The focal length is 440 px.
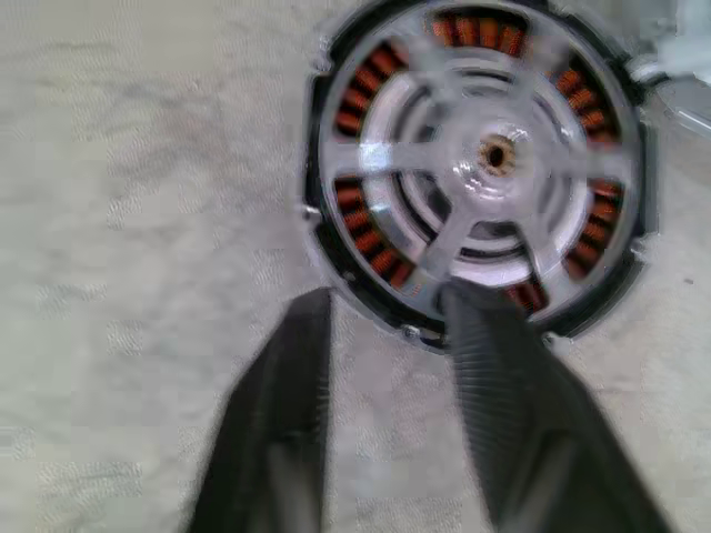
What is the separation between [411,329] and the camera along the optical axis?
0.342ft

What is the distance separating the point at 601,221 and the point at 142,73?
127mm

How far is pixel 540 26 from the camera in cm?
11.0

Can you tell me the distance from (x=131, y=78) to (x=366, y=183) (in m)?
0.070

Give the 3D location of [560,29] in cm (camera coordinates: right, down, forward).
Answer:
(5.4, -6.1, 11.0)

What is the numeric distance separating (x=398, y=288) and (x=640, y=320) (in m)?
0.086

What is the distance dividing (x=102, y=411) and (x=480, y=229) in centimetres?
10.5

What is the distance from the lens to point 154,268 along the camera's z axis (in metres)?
0.112

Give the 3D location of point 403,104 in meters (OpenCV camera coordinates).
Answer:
(0.014, -0.041, 0.109)

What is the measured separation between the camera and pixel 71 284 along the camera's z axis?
0.356 ft

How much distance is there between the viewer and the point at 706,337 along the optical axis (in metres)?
0.139

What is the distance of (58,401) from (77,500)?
0.080 feet

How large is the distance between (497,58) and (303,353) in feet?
0.297

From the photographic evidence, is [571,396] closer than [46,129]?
Yes

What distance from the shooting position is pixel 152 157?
11.5 cm

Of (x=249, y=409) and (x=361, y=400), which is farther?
(x=361, y=400)

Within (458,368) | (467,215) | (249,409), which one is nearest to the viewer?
(249,409)

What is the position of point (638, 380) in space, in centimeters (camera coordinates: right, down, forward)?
(9.0, 3.5, 13.4)

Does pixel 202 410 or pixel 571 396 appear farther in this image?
pixel 202 410

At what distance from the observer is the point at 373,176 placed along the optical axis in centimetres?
10.7

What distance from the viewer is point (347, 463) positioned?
0.380 ft

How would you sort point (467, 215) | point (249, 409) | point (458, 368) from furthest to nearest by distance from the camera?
1. point (467, 215)
2. point (458, 368)
3. point (249, 409)

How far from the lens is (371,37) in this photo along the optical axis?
10.8 cm
